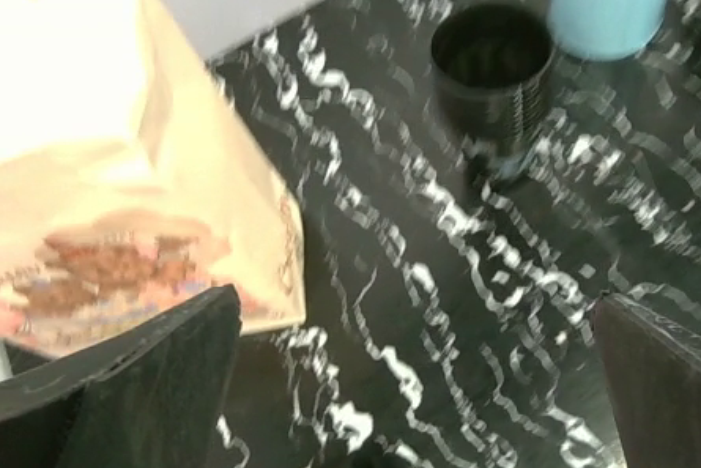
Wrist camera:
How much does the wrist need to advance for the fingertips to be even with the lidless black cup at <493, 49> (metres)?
roughly 0.338 metres
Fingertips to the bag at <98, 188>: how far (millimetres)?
roughly 234 millimetres
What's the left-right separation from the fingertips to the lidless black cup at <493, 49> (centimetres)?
5.2 centimetres to the right
